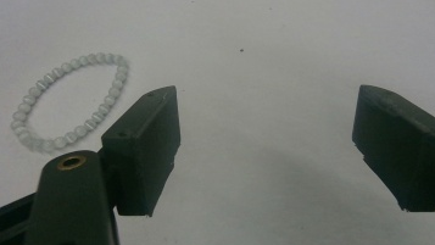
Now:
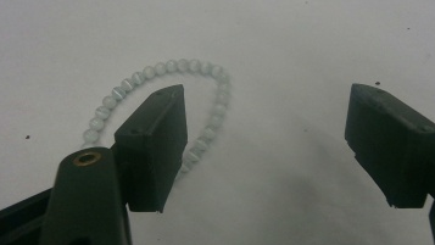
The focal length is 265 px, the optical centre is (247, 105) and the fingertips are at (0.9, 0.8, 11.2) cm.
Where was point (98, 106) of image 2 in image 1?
[24, 95]
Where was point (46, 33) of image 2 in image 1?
out of view
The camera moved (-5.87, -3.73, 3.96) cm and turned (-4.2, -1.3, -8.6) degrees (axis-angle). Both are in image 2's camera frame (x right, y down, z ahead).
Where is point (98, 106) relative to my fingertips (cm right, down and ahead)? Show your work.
In image 1: (24, 95)
Lens distortion: small
Corrected for the turn = (24, 95) rotated by (4.2, 1.3, 8.6) degrees = (37, 43)
Shift in y = 43 - 106 = -63 px
Pixels from centre = 43 - 105 = -62 px
Depth = (focal length * move down - pixels from centre * move ahead) / shift = (265 * (-3.73) - (-62) * 3.96) / (-63) = (-988.45 - (-245.52)) / (-63) = -742.93 / (-63) = 11.8 cm
Right of the camera = (x - centre x) * depth / focal length = (98 - 247) * 11.8 / 265 = -6.6 cm
Down from the camera = (y - centre y) * depth / focal length = (106 - 105) * 11.8 / 265 = 0.0 cm
From the fingertips = (right, down, depth) - fingertips = (-6.6, 0.0, 11.8) - (0.9, 0.8, 11.2) = (-7.5, -0.8, 0.6) cm
Between the fingers? no
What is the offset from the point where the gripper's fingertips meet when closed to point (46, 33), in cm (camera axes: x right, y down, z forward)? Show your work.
In image 1: out of view, so can't triangulate
Depth by eye ≈ 14.1 cm
Right of the camera = (x - centre x) * depth / focal length = (46 - 247) * 14.1 / 265 = -10.7 cm
Down from the camera = (y - centre y) * depth / focal length = (33 - 105) * 14.1 / 265 = -3.8 cm
From the fingertips = (right, down, depth) - fingertips = (-10.7, -3.8, 14.1) - (0.9, 0.8, 11.2) = (-11.6, -4.6, 2.9) cm
Between the fingers? no
